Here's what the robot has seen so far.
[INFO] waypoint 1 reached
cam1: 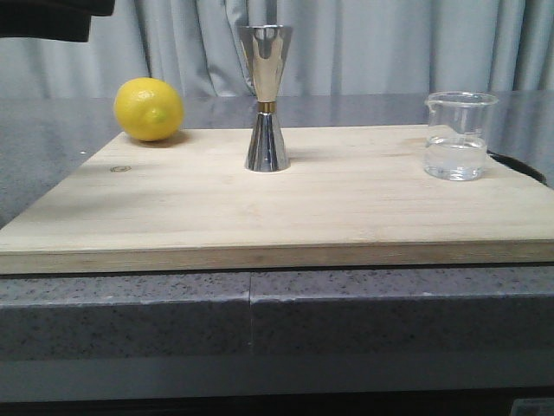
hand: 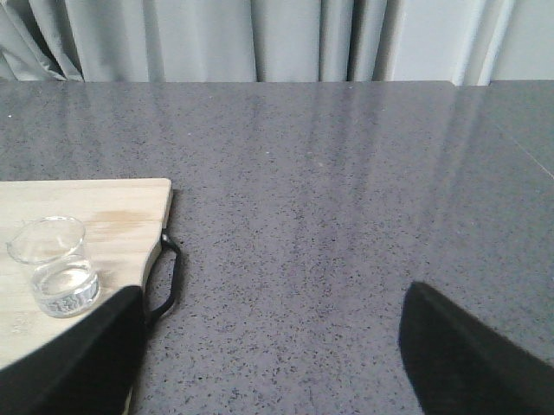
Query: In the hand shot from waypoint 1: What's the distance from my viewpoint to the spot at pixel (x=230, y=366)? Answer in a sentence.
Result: Its depth is about 0.303 meters.
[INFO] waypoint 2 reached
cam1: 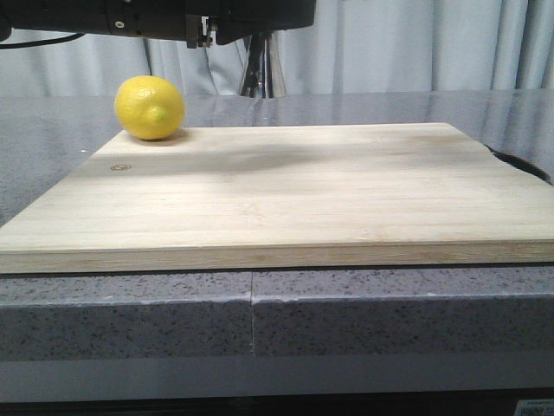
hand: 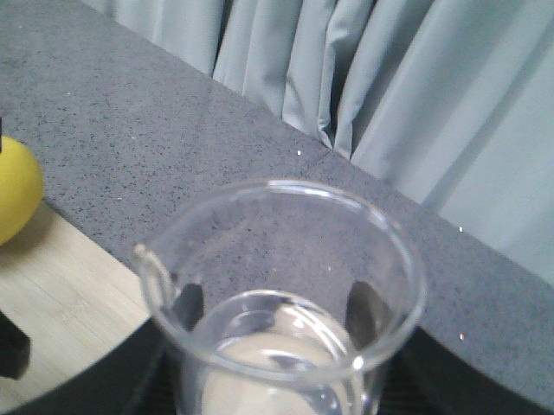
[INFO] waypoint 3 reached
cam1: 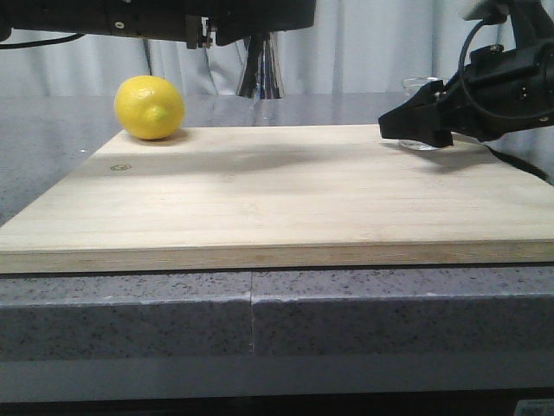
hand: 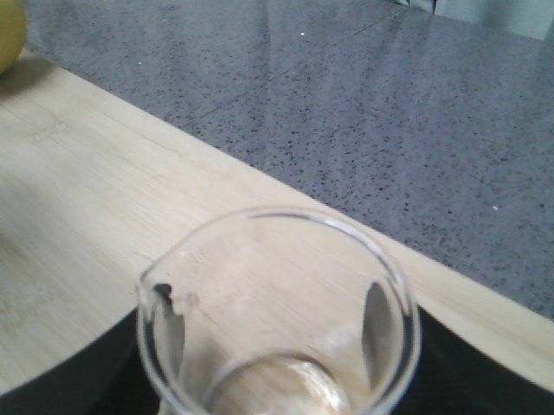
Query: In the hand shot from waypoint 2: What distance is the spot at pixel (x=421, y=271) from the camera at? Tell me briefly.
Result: 0.421 meters.
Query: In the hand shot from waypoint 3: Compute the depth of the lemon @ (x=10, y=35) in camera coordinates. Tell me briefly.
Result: Roughly 0.247 meters.
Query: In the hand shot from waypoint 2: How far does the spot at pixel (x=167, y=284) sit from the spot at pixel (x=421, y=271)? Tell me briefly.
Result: Close to 0.369 meters.
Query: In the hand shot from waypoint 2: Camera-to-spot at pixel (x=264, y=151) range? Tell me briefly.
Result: 0.501 meters or so.
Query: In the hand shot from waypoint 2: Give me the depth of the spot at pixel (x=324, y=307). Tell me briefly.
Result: Approximately 0.103 meters.
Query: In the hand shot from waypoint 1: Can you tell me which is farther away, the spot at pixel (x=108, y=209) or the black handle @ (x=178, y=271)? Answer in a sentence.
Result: I think the spot at pixel (x=108, y=209).
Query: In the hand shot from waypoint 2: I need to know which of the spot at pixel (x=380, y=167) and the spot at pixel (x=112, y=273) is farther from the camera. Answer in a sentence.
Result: The spot at pixel (x=380, y=167) is the farther one.
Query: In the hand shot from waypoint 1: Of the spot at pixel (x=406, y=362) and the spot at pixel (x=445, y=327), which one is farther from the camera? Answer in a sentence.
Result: It's the spot at pixel (x=406, y=362).
